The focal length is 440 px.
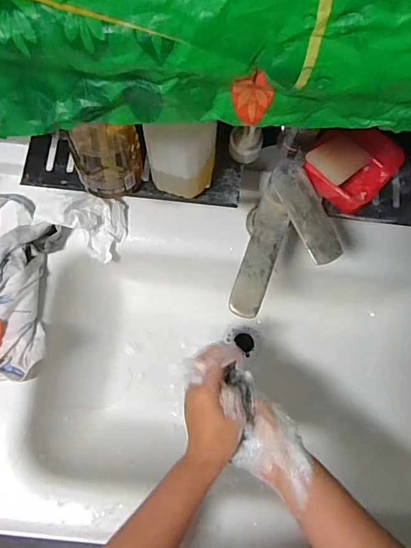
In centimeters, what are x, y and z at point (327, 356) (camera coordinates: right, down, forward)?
(20.2, 13.8, 73.2)

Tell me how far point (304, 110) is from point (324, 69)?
0.146 ft

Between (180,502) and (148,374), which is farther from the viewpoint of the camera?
(148,374)

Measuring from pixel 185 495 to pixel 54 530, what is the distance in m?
0.20

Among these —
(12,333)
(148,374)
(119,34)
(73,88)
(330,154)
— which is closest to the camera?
(119,34)

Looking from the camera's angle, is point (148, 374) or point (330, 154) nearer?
point (330, 154)

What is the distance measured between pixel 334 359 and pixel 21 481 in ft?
1.61

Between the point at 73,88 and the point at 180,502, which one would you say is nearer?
the point at 73,88

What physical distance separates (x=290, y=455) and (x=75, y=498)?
0.919 ft

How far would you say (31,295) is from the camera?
577 mm

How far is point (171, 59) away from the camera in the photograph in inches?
8.17

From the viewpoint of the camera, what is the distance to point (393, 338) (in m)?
0.69

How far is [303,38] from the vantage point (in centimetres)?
20.2

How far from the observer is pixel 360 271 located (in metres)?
0.72

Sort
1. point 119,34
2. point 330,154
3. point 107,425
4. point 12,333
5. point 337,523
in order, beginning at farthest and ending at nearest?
point 107,425 → point 12,333 → point 330,154 → point 337,523 → point 119,34

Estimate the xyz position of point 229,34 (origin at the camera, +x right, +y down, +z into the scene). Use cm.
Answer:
(1.1, -11.0, 20.0)

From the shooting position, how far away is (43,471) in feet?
1.81

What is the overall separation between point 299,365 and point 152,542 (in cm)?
40.3

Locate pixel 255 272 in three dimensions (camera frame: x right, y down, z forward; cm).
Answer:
(5.5, -0.2, 48.7)

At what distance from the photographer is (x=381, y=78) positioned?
0.721 ft

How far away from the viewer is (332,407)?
716 millimetres

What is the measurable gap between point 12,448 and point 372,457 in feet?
1.70

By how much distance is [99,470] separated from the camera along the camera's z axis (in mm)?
588
